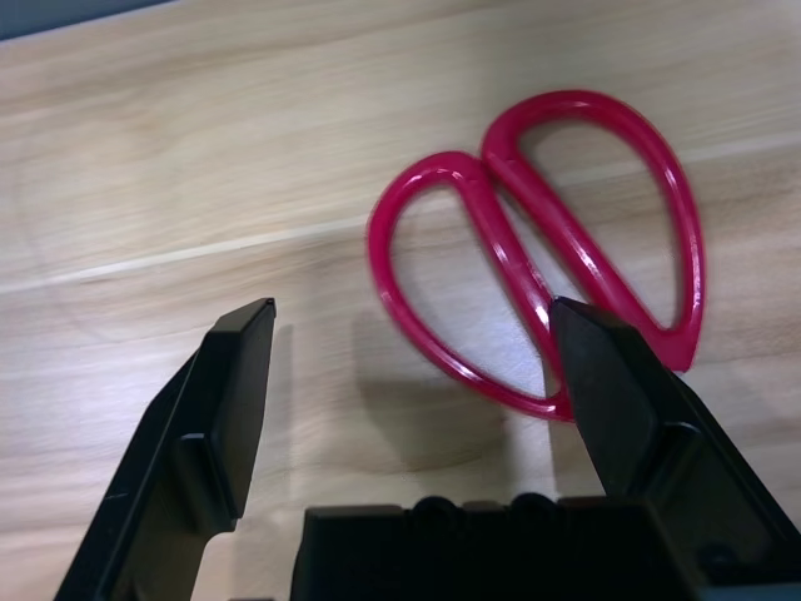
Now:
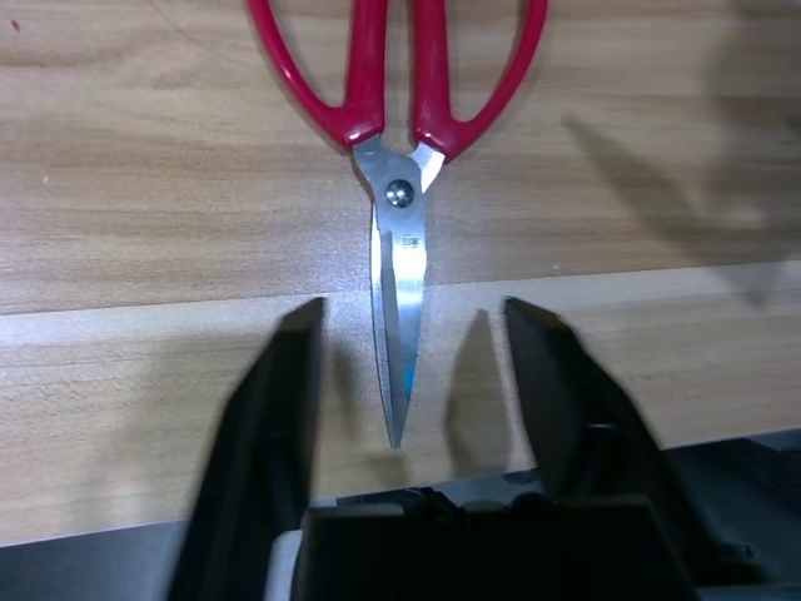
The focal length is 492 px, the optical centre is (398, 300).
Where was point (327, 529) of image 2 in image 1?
on the gripper
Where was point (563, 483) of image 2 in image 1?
on the gripper
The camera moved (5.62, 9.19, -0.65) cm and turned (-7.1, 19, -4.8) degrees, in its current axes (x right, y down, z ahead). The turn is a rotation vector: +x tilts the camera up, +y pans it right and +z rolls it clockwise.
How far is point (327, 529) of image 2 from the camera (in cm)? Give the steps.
In image 1: it moves with the camera, so can't triangulate
Estimated depth ~ 6.2 cm
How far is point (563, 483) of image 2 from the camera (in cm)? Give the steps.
In image 1: it moves with the camera, so can't triangulate
Estimated depth ~ 8.6 cm
